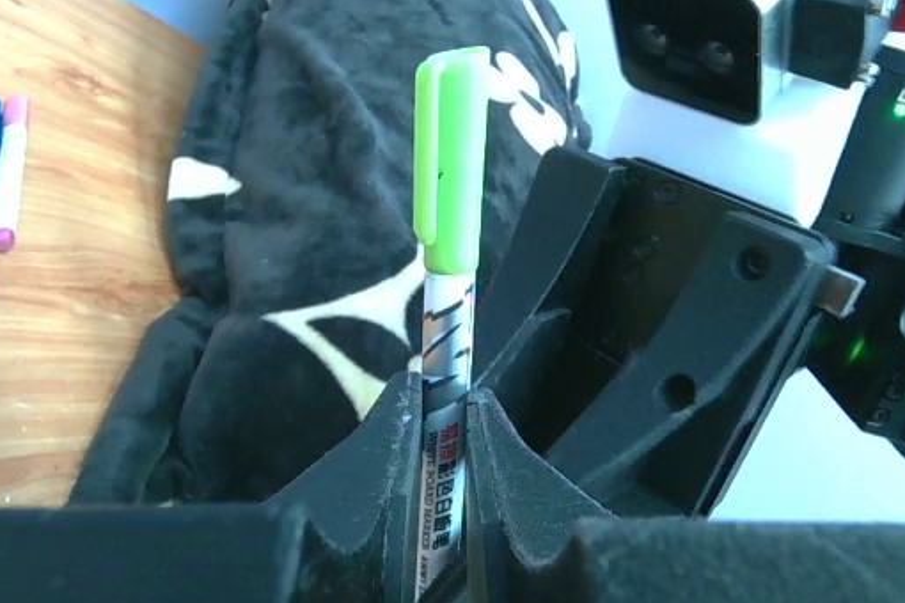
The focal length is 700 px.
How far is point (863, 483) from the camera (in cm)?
63.7
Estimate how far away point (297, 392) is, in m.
0.336
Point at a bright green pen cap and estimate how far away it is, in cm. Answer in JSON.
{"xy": [451, 82], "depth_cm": 11.8}
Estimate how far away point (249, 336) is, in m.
0.348
